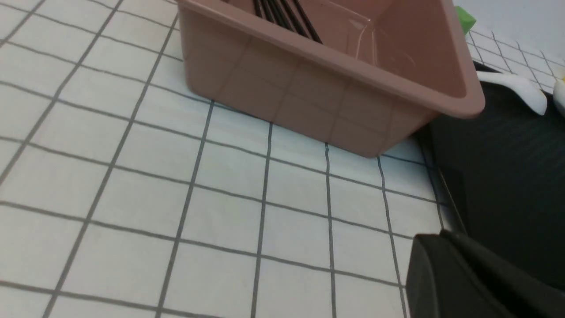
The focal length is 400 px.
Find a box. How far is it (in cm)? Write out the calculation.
Position in the image: (317, 92)
Opposite edges: (186, 78), (477, 78)
Size in pixels = 477 − 186 = 291 px
Real size ≈ 21.1 cm
Depth = focal length × real size / size in pixels = 400 × 21.1 / 291 = 29.0 cm
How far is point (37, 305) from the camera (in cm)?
18.4
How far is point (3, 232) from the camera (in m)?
0.199
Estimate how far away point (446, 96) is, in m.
0.256
